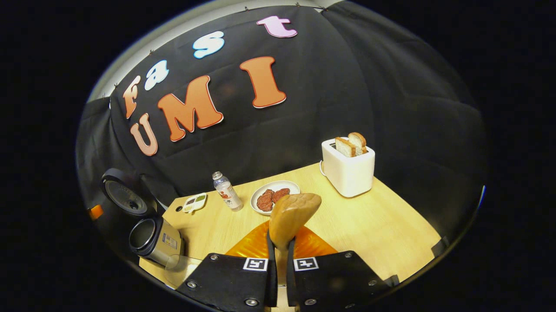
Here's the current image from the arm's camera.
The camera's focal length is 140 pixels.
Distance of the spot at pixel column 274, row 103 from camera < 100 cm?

Yes.

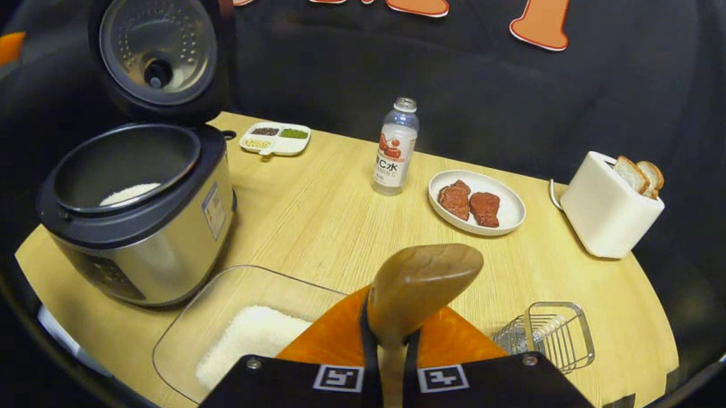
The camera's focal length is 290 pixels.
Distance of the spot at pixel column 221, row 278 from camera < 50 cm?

Yes.

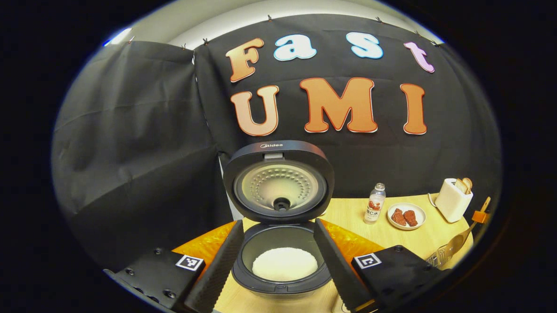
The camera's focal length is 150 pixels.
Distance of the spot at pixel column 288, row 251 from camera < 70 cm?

Yes.

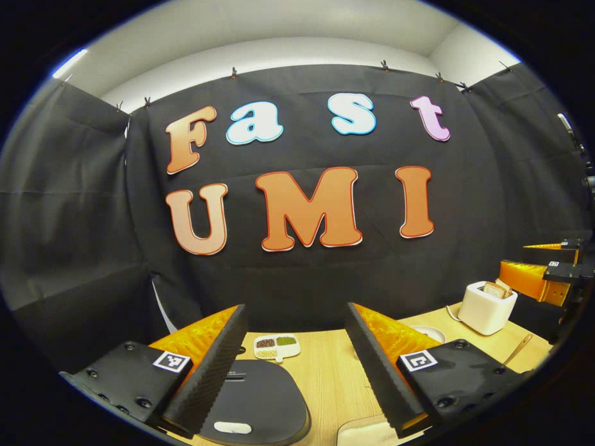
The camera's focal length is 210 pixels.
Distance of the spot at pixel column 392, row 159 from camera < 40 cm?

No.

